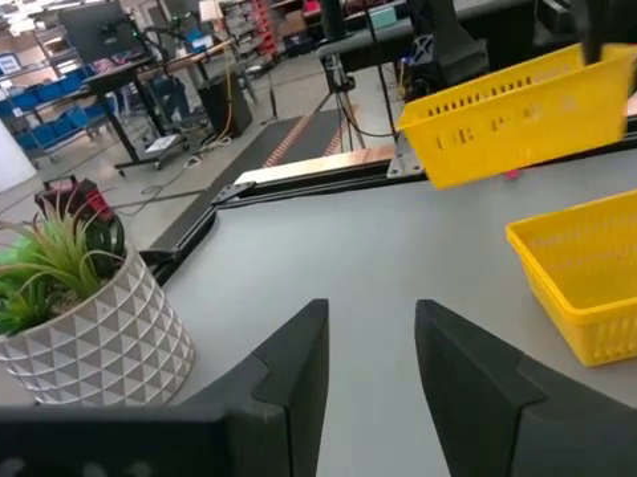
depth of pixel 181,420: 35 mm
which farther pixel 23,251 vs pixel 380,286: pixel 380,286
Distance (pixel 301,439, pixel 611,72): 348 mm
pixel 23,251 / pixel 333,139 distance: 3018 mm
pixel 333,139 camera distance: 3236 mm
